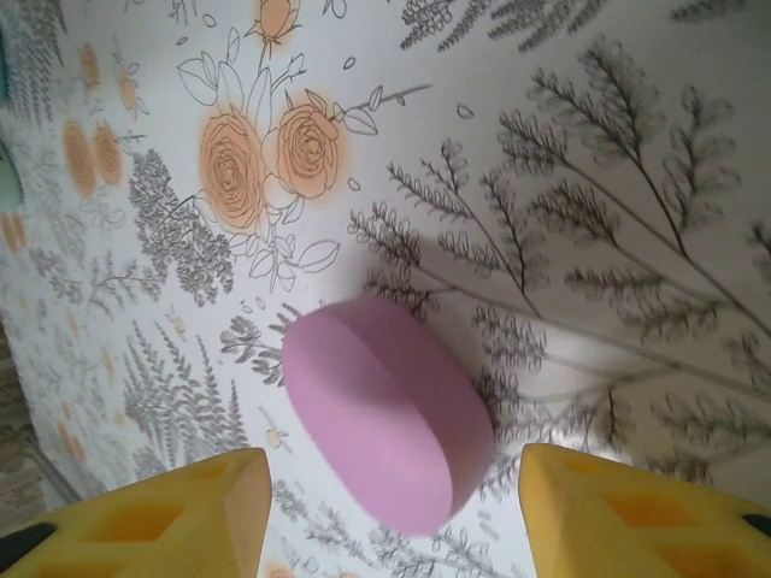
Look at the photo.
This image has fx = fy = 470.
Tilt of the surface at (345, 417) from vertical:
87°
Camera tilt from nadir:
44°
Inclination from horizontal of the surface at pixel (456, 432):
85°
